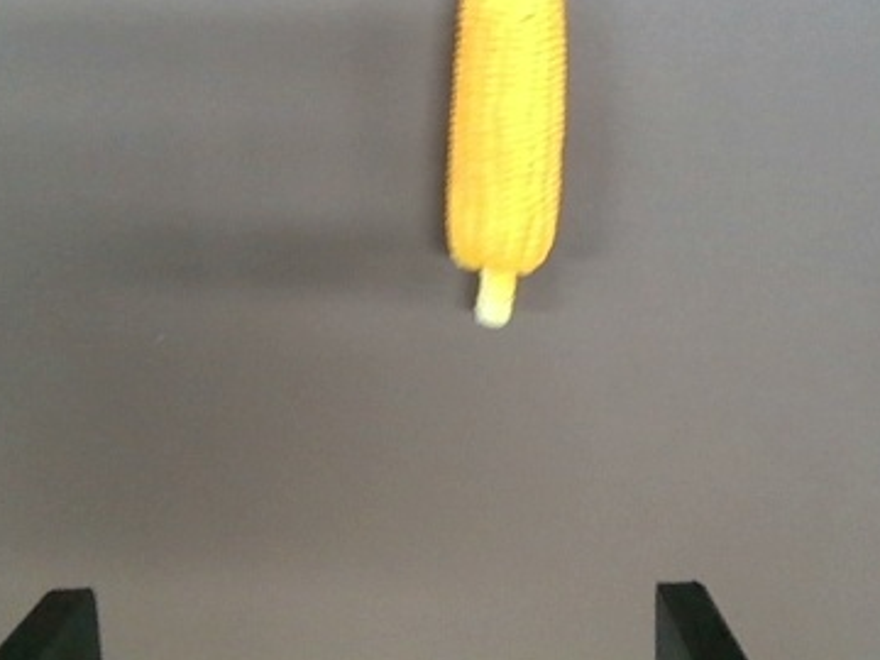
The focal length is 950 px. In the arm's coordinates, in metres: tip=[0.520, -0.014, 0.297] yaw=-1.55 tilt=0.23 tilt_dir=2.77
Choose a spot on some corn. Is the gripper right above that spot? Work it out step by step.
Corn: at (512, 55)
Going straight down, the gripper lands at: (466, 192)
Error right in the picture ≈ 0.019 m
Error up in the picture ≈ 0.060 m
Picture right, in the arm's axes = (cos(yaw), sin(yaw)) = (cos(-1.55), sin(-1.55)) = (0.021, -1.000)
Picture up, in the arm's axes = (-sin(yaw), cos(yaw)) = (1.000, 0.021)
Move = error right × picture right + error up × picture up = 0.019 × (0.021, -1.000) + 0.060 × (1.000, 0.021) = (0.060, -0.018) m
New position = tip + move = (0.520, -0.014) + (0.060, -0.018) = (0.580, -0.032) m
Length of the move = √(0.060² + (-0.018)²) = 0.063 m
Lined up (within 0.02 m)? 0.063 ≥ 0.02, so no
